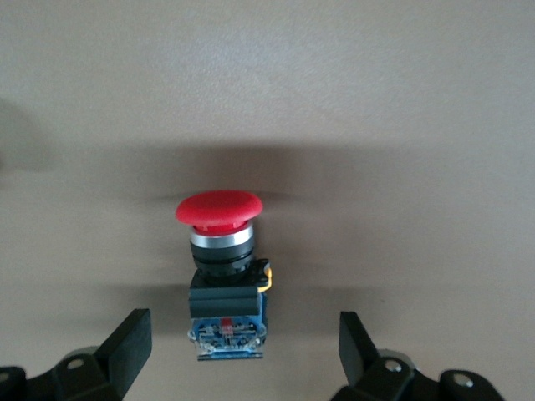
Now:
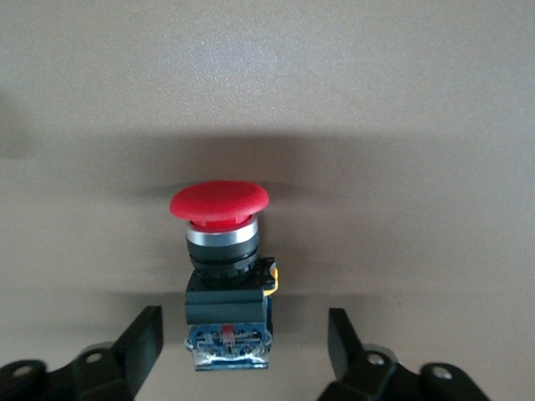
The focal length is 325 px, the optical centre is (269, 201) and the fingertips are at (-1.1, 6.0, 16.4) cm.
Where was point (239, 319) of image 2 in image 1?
[237, 313]
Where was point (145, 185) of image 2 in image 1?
[153, 195]
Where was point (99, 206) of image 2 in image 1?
[112, 214]
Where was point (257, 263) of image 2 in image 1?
[253, 264]
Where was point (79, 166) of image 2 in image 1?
[94, 178]
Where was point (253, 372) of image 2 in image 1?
[250, 361]
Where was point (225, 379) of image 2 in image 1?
[225, 368]
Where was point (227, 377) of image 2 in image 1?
[227, 366]
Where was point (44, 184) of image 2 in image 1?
[62, 193]
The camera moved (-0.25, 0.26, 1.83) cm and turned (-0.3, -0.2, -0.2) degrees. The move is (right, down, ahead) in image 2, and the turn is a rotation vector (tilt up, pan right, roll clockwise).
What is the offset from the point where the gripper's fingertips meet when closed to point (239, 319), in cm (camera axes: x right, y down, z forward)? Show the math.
Match in image 1: (237, 313)
Lens distortion: small
Corrected for the turn = (237, 313) rotated by (0.3, 0.2, 0.2) degrees = (238, 311)
Shift in y = 311 - 319 = -8 px, too small to triangulate
Depth by eye ≈ 13.1 cm
Right of the camera = (x - centre x) · depth / focal length = (239 - 269) · 13.1 / 325 = -1.2 cm
Down from the camera = (y - centre y) · depth / focal length = (319 - 201) · 13.1 / 325 = 4.8 cm
Offset = (right, down, depth) - fingertips = (-1.2, 4.8, 13.1) - (-1.1, 6.0, 16.4) = (-0.1, -1.2, -3.3) cm
Between the fingers? maybe
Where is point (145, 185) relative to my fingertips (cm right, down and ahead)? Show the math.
Match in image 1: (153, 195)
Lens distortion: small
Corrected for the turn = (153, 195) rotated by (0.3, 0.2, 0.2) degrees = (154, 193)
Shift in x = 154 - 145 = 9 px, too small to triangulate
Depth by eye ≈ 14.7 cm
Right of the camera = (x - centre x) · depth / focal length = (145 - 269) · 14.7 / 325 = -5.6 cm
Down from the camera = (y - centre y) · depth / focal length = (185 - 201) · 14.7 / 325 = -0.7 cm
Offset = (right, down, depth) - fingertips = (-5.6, -0.7, 14.7) - (-1.1, 6.0, 16.4) = (-4.5, -6.7, -1.7) cm
Between the fingers? no
